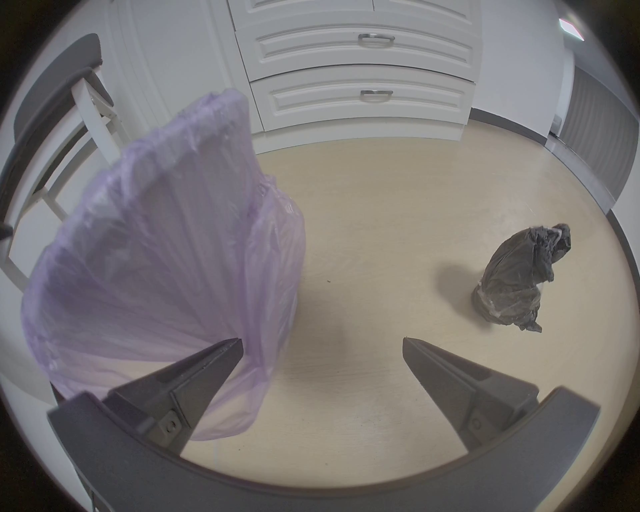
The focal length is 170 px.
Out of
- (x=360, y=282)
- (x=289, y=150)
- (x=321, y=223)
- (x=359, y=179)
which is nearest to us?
(x=360, y=282)

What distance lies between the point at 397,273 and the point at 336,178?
0.29 meters

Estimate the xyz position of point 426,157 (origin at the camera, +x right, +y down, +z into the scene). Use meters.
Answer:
(0.342, -0.317, 0.451)

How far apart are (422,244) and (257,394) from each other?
352 millimetres

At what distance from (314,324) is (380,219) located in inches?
8.96

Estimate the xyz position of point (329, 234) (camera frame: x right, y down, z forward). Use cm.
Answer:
(1.8, -4.0, 32.0)

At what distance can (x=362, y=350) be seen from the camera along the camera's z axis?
20.7 cm

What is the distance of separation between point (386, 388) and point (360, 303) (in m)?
0.12

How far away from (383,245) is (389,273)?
0.183 feet

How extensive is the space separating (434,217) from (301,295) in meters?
0.30

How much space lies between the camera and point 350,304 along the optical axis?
0.803ft

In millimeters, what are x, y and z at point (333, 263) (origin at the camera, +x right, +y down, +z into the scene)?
(23, 12, 286)

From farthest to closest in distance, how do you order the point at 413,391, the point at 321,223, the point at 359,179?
the point at 359,179, the point at 321,223, the point at 413,391

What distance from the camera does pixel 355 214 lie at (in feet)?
1.12

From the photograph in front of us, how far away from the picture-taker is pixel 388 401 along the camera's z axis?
6.51 inches

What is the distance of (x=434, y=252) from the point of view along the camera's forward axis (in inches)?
10.55

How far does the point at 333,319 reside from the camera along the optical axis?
0.24m

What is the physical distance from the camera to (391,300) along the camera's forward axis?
0.779 ft

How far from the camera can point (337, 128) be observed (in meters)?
0.54

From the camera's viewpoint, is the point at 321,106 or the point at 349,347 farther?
the point at 321,106

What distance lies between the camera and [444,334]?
0.646 ft

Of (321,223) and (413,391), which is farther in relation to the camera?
(321,223)
